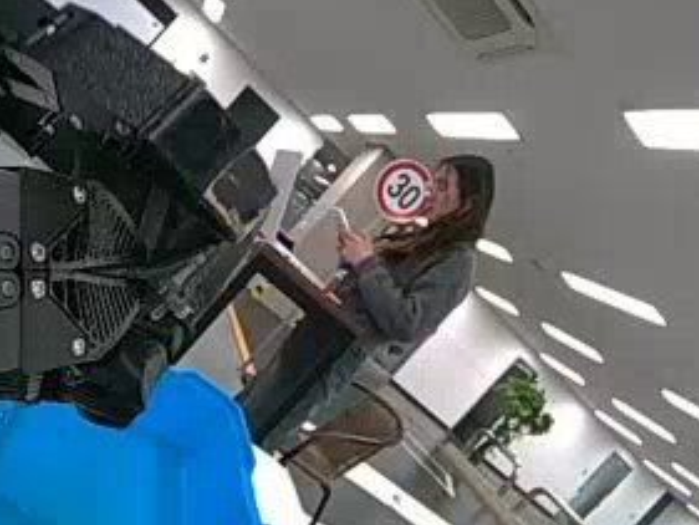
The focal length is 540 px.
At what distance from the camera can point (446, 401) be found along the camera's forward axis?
24.071ft

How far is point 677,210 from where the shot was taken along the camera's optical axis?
345.9cm

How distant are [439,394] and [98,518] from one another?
722.7 centimetres

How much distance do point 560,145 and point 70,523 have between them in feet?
12.645

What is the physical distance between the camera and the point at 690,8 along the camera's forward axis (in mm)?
2278

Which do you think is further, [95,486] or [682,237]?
[682,237]

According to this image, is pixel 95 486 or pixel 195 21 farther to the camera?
pixel 195 21

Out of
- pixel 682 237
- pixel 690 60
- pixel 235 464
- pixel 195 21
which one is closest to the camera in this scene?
pixel 235 464

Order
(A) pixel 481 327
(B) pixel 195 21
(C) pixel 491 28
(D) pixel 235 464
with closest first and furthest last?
(D) pixel 235 464, (C) pixel 491 28, (B) pixel 195 21, (A) pixel 481 327

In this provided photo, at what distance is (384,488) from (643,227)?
8.838 feet

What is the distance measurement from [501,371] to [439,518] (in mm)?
3147

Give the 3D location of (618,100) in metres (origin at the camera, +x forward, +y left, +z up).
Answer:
(3.005, -1.441, 0.872)

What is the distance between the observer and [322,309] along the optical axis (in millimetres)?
1327

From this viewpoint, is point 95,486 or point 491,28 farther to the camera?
point 491,28

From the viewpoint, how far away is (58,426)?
44.2 centimetres

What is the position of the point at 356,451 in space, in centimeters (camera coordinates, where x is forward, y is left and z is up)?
(217.2, -2.6, -76.3)

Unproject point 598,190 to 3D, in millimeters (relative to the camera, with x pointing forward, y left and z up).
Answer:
(3851, -1712, 498)

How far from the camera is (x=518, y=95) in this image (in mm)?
3608

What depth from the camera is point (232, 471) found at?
0.506m

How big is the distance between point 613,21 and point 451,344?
5302 mm

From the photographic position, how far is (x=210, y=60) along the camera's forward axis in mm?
6713

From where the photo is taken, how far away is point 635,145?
322.2cm

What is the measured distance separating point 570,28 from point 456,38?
35.54 inches
